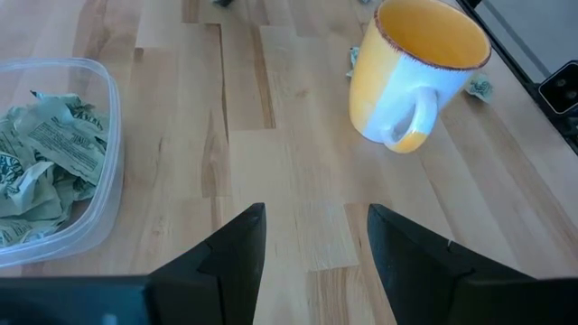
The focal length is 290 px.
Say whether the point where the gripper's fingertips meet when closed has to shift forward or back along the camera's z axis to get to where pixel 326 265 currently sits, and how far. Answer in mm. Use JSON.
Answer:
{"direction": "forward", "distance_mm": 101}

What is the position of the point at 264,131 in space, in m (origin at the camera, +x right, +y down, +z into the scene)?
(-0.025, -0.031, 0.265)

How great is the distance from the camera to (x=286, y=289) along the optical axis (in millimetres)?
199

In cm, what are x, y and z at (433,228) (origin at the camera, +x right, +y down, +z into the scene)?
(11.6, 5.2, 23.9)

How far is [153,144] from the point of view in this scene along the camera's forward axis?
24.1 cm

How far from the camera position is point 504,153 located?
0.30 meters

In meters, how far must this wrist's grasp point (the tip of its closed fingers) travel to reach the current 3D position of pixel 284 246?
0.11

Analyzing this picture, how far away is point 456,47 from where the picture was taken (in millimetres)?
229

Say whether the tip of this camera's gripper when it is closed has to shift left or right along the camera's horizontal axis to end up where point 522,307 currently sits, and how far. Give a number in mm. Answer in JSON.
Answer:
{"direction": "right", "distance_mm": 24}

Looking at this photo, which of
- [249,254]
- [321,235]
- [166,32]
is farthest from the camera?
[166,32]

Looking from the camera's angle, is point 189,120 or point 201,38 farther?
point 201,38

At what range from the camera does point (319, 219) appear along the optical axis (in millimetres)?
229

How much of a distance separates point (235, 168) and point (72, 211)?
11.4cm

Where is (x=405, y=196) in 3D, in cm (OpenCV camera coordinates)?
(9.8, 2.7, 25.2)

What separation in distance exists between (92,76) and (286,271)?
0.25 meters

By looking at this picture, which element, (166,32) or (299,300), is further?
(166,32)

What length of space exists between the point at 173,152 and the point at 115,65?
119mm

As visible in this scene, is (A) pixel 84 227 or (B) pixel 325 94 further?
(B) pixel 325 94

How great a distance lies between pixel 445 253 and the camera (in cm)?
6.8

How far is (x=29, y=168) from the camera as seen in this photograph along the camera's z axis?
6.49 inches

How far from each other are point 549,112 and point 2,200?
19.27 inches

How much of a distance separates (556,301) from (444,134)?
29.0cm

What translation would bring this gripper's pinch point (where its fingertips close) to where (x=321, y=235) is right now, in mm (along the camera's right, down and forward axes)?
(12, 34, 113)

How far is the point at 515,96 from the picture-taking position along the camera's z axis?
1.141ft

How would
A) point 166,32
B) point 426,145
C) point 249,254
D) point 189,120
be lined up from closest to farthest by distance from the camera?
point 249,254, point 189,120, point 426,145, point 166,32

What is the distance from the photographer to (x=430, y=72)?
0.616 ft

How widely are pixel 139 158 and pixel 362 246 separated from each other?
0.19m
